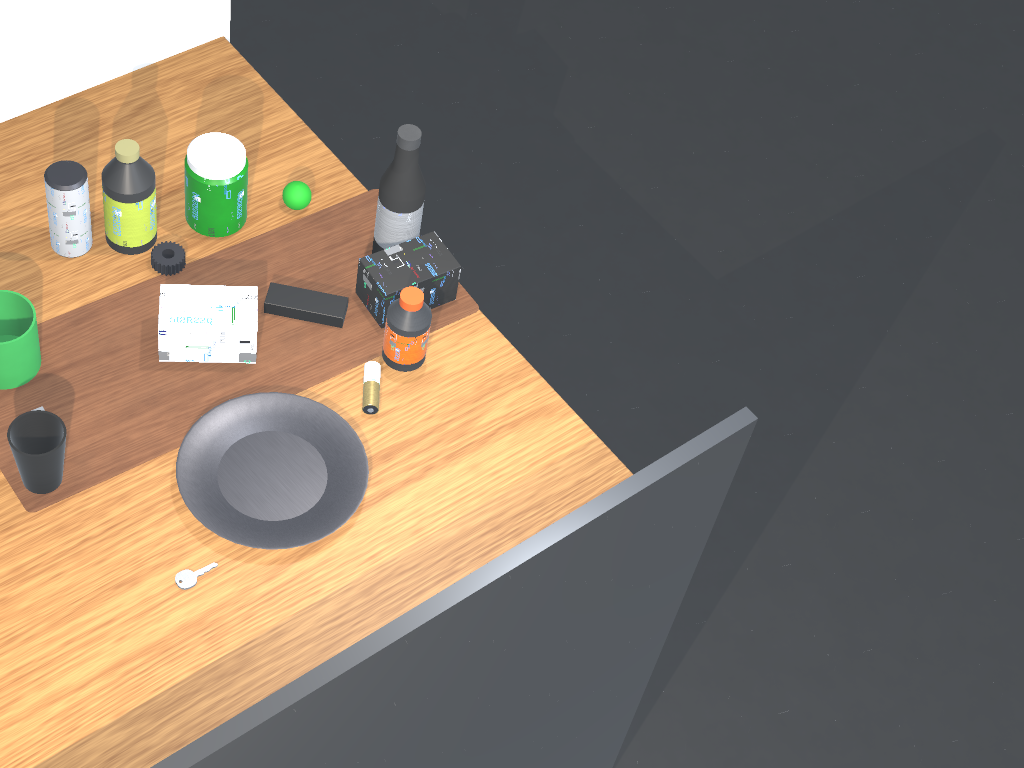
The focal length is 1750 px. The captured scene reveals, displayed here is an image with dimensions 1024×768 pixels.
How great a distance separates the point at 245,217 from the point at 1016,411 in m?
1.60

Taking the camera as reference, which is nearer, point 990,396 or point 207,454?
point 207,454

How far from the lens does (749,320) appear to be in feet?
10.83

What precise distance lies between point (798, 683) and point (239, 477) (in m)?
1.14

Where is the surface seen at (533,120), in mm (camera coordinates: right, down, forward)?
(44, -536, 3554)

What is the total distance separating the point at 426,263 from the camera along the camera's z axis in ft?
7.46

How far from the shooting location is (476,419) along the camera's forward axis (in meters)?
2.22

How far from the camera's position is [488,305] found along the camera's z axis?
3234 mm

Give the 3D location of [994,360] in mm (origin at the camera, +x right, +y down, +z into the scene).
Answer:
(918, -45, 3325)

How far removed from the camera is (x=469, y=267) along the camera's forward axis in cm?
328.5

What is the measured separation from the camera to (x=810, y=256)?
342.7 cm

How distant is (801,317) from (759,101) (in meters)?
0.59

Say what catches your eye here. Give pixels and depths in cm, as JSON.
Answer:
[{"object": "ball", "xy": [296, 195], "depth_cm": 236.2}, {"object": "box", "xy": [405, 271], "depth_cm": 226.0}]

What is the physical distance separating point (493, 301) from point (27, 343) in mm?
1268

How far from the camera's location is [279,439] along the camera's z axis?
2150mm

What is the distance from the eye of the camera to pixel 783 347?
3272 millimetres

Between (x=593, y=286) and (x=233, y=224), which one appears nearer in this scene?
(x=233, y=224)

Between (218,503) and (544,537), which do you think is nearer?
(544,537)
